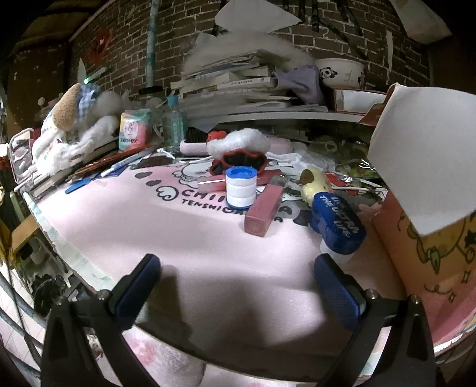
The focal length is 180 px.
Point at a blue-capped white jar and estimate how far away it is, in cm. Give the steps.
Position in the image: (241, 185)
Endpoints: (241, 166), (241, 209)
Apparent size = 209 − 166 = 43 px
Physical size ≈ 4.2 cm
Distance from the camera = focal length × physical size / apparent size = 180 × 4.2 / 43 = 17.6 cm
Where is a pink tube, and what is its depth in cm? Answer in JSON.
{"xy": [264, 210], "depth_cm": 14.7}
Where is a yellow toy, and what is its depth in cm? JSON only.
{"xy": [315, 183], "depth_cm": 16.9}
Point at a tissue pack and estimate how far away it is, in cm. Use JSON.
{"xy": [134, 128], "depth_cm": 31.4}
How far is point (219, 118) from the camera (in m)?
0.311
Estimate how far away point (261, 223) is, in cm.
13.8
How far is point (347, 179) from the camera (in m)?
0.226
